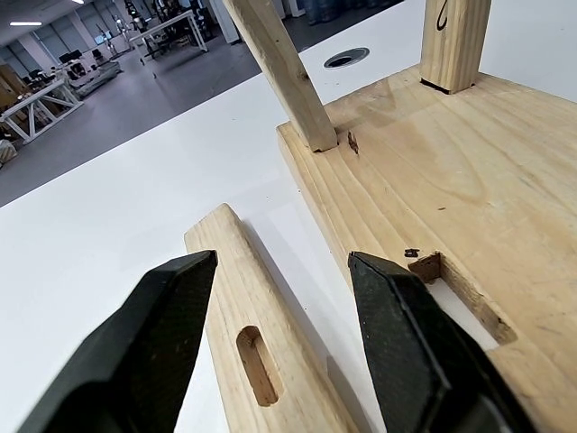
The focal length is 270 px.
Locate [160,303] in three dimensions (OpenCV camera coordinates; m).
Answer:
(-0.029, 0.015, 0.062)

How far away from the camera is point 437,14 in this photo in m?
0.161

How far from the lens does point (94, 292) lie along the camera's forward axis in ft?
0.648

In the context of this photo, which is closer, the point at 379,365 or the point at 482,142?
the point at 379,365

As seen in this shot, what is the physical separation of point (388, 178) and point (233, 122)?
25.5 centimetres

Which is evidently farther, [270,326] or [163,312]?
[270,326]

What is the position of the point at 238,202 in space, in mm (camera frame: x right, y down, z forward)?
(-39, -26, 214)

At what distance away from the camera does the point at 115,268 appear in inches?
8.20

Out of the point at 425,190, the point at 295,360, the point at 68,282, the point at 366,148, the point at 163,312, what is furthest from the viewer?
the point at 68,282

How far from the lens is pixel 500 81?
165 millimetres

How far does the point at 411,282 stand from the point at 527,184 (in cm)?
8.3

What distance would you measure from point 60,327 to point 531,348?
0.246 m

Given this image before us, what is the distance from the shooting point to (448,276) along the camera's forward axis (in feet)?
0.346

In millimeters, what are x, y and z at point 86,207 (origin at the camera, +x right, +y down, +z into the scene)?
(-224, -32, 304)

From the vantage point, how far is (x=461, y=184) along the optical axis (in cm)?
12.0

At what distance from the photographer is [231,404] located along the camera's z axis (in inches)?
3.71

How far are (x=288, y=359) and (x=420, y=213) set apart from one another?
0.080m

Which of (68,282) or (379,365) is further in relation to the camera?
(68,282)

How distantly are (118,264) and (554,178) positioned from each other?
26.1cm

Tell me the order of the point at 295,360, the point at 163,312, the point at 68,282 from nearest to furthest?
the point at 163,312 < the point at 295,360 < the point at 68,282

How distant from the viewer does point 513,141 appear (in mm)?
128

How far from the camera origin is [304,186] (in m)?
0.161

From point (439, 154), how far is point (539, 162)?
39 mm
